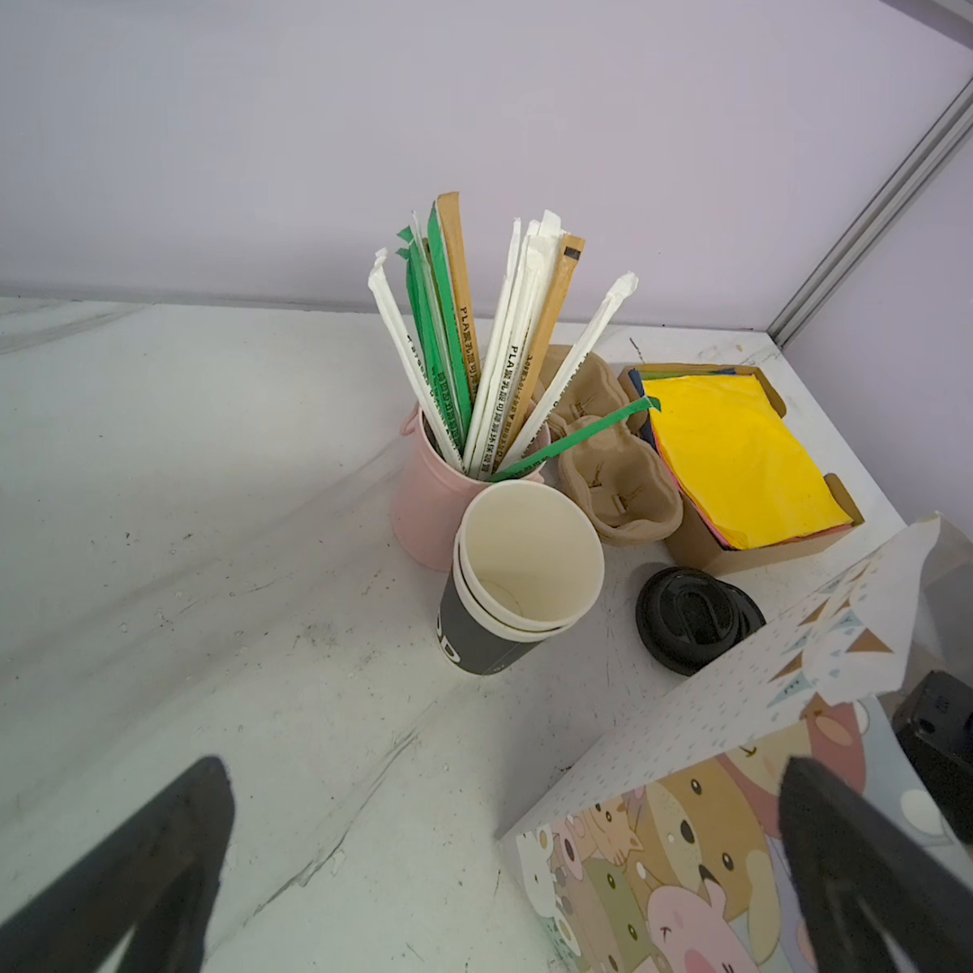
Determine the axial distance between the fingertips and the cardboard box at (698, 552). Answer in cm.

Around 34.6 cm to go.

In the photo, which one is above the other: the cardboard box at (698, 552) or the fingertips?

In the photo, the cardboard box at (698, 552) is above the fingertips.

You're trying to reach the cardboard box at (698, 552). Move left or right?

It's right for the cardboard box at (698, 552).

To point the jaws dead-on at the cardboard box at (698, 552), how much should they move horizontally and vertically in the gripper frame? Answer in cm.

It's 16.4 cm to the right and 18.7 cm down in the gripper's frame.

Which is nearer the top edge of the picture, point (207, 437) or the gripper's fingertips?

Point (207, 437) is closer to the top edge than the gripper's fingertips.

